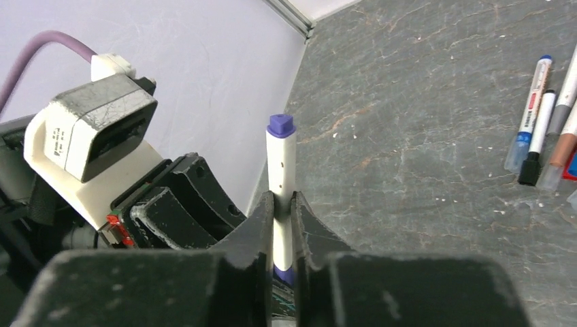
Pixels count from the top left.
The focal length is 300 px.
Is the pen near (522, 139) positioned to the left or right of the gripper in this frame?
Right.
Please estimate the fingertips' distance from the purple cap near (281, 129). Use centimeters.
3.9 cm.
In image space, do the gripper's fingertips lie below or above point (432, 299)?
Above.
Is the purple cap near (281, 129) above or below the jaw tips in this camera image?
Above.
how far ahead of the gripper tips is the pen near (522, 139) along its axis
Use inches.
5.1 in.
